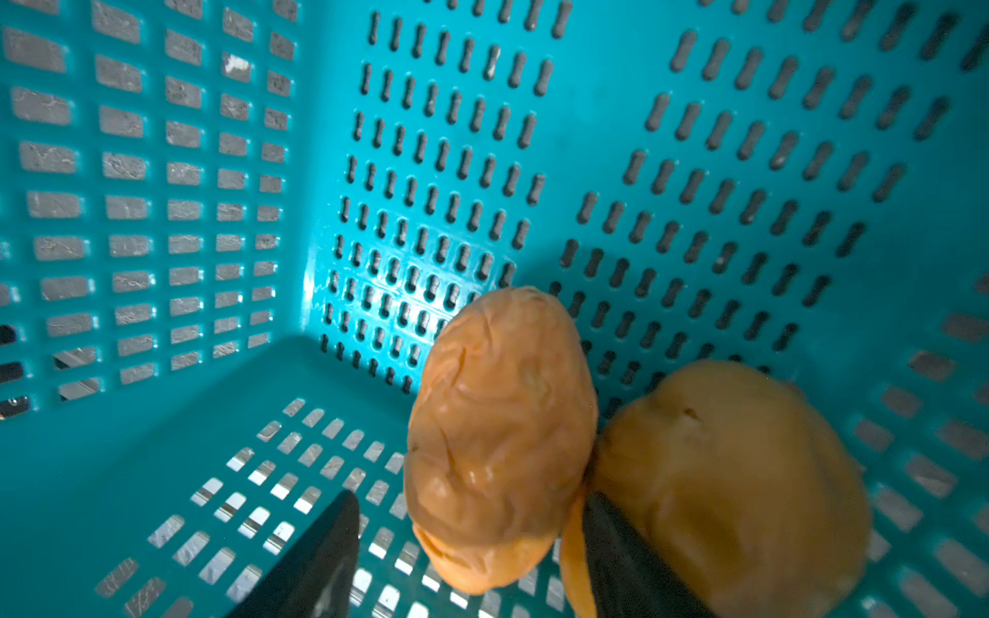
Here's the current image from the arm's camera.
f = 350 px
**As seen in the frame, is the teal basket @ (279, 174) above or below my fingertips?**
Above.

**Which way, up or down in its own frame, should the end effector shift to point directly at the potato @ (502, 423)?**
Up.

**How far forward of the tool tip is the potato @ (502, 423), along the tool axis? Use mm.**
About 6 millimetres.

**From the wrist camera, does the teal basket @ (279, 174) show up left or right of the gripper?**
Left.

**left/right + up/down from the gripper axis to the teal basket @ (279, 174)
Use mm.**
Left: 75 millimetres and up: 72 millimetres.

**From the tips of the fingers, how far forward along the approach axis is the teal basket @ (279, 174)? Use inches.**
About 2.9 inches.

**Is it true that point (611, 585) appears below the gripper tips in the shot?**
Yes.

